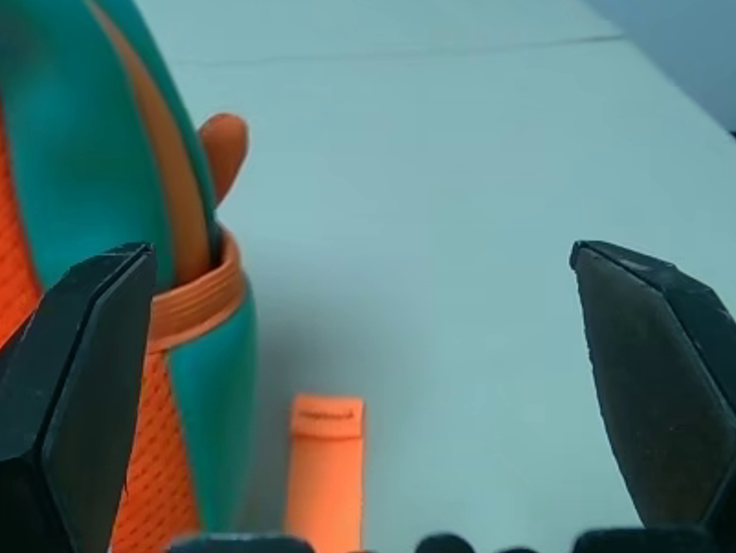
Less than 2 inches between the lens and point (x=63, y=59)? Answer: no
How far off is point (x=98, y=474) from whoever took this picture (inches)? No need to be exact. Answer: 4
What's the length of the vector from point (x=63, y=59) to point (x=98, y=474) (inches)? No need to be exact. Answer: 3
When you look at this photo, can you tell me which of the two, point (x=569, y=166) or point (x=296, y=81), is positioned farther away from the camera that took it? Answer: point (x=296, y=81)
Okay, point (x=527, y=276) versus point (x=452, y=406): which one's closer to the camera? Answer: point (x=452, y=406)
Estimate the real-world distance between point (x=296, y=81) and point (x=320, y=135). Answer in inches. No need to be exact. Answer: 3
